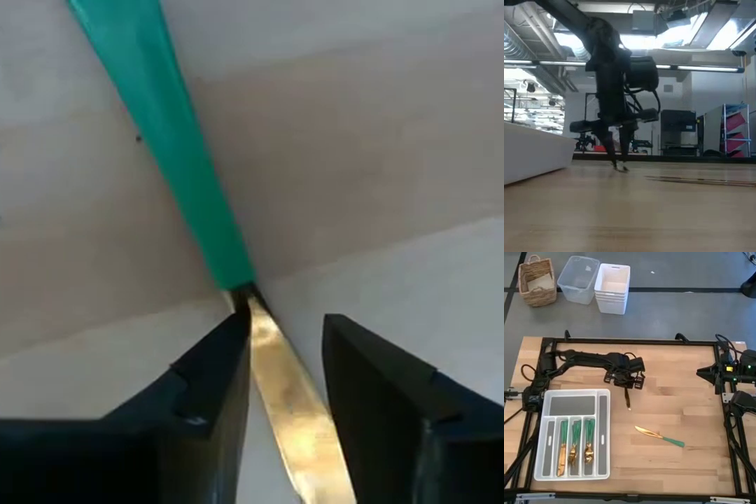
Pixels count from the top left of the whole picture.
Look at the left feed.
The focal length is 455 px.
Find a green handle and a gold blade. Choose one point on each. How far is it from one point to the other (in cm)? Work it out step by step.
Green handle: pixel (177, 154), depth ≈ 9.8 cm
Gold blade: pixel (289, 406), depth ≈ 12.1 cm
Gap across the image ≈ 6.8 cm
Depth gap = 12.1 - 9.8 = 2.3 cm
Straight-line distance = sqrt(gap across the image^2 + depth gap^2) = sqrt(6.8^2 + 2.3^2) = 7.2 cm
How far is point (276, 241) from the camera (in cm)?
10.7
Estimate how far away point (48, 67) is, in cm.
9.0
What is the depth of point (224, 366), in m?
0.076
